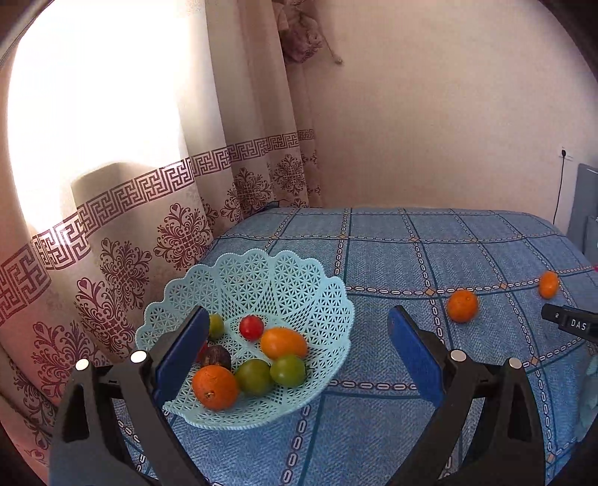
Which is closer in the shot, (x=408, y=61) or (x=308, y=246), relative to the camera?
(x=308, y=246)

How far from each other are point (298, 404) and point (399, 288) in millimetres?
206

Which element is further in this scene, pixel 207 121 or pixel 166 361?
pixel 207 121

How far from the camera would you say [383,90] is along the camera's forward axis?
2.702ft

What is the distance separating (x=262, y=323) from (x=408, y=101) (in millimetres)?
1084

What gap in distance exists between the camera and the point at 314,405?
0.164 metres

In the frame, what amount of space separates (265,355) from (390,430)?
13.3 cm

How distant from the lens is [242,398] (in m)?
0.167

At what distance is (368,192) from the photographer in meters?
1.089

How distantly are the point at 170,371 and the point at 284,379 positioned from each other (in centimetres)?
12.0

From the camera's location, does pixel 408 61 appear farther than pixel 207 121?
Yes

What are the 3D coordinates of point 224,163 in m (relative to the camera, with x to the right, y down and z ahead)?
(-0.160, -0.180, 0.471)

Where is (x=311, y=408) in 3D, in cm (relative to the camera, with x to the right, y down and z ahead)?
(1.3, 14.0, 16.2)

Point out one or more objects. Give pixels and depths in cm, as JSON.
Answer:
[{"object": "light blue lattice basket", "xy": [299, 283], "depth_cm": 26.8}, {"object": "patterned curtain", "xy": [150, 231], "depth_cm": 36.0}]

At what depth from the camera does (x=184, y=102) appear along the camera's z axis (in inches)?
14.54

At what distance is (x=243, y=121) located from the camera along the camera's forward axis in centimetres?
52.6

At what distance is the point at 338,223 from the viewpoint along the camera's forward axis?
0.453m

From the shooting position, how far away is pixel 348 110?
36.27 inches
